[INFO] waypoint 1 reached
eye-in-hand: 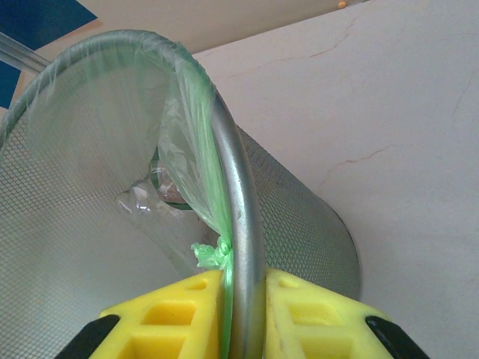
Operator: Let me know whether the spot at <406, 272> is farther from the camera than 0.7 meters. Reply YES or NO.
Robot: NO.
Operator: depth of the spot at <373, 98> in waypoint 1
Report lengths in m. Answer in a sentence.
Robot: I'd say 0.36 meters.
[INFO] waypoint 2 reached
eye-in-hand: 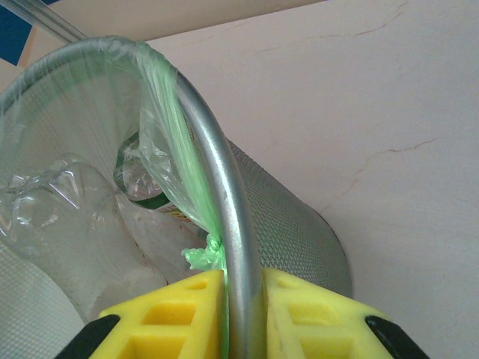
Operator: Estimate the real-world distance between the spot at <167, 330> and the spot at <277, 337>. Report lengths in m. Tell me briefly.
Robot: ~0.02 meters
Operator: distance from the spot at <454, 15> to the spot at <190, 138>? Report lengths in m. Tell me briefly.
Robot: Around 0.39 meters, point to point.
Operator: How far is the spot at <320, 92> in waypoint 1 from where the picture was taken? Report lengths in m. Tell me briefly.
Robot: Roughly 0.40 meters from the viewpoint.
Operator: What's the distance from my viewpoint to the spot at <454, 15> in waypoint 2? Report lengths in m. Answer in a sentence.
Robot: That's 0.33 meters.
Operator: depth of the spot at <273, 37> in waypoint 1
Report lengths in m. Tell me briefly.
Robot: Maybe 0.47 meters.
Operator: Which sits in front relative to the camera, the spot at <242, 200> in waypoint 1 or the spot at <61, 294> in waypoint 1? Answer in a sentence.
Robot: The closer one is the spot at <242, 200> in waypoint 1.
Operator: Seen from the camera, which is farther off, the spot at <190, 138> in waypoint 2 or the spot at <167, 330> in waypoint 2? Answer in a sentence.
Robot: The spot at <190, 138> in waypoint 2 is deeper.
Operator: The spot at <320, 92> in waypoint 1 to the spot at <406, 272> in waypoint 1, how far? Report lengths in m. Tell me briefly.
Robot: About 0.24 meters.
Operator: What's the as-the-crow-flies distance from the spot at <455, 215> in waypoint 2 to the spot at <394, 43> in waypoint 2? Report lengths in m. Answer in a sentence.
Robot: It comes to 0.22 meters.
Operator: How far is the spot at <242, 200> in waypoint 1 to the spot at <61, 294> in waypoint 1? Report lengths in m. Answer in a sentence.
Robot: The distance is about 0.24 meters.
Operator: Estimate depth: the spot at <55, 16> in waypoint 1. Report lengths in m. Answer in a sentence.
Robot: It's 0.55 meters away.
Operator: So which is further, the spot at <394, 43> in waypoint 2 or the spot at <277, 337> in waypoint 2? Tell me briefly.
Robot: Farther: the spot at <394, 43> in waypoint 2
